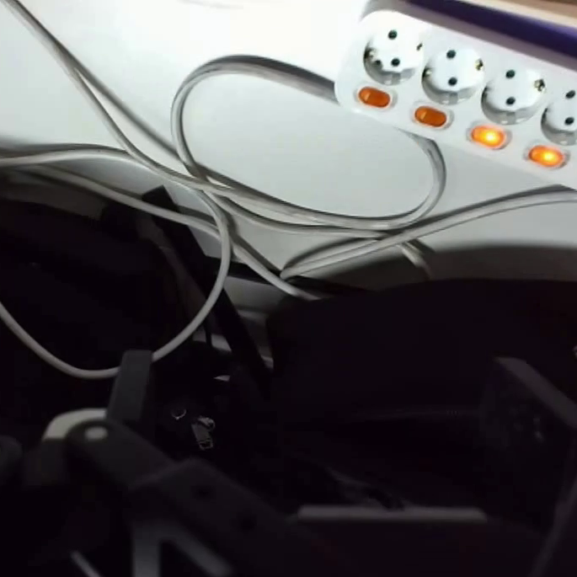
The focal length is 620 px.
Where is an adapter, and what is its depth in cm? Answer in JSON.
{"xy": [515, 126], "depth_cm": 42.6}
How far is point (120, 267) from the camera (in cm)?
58.6
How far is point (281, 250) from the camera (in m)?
0.592
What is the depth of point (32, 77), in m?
0.549
